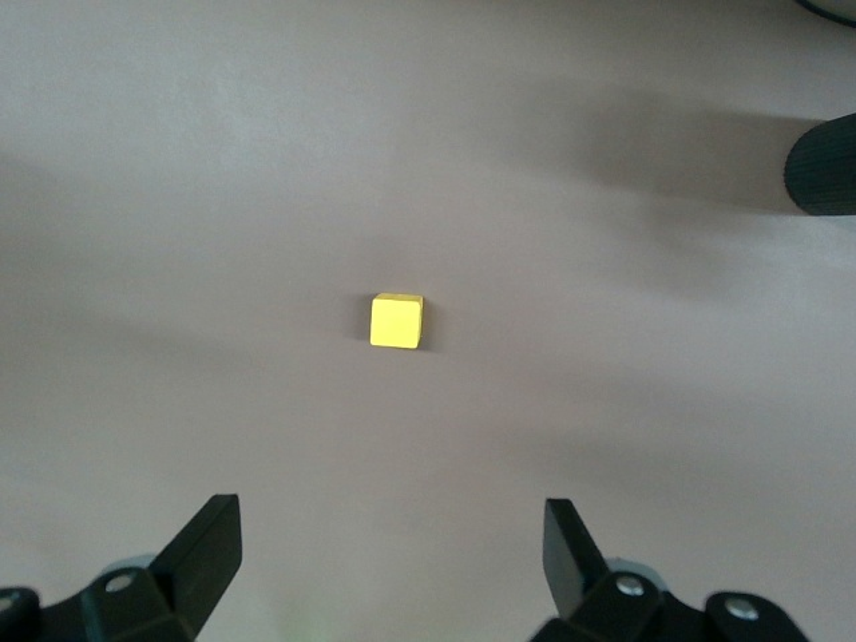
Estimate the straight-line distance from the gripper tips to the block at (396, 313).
0.379 meters in a straight line.
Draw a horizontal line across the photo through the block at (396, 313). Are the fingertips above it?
No.
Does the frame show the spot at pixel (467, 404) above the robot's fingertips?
Yes.
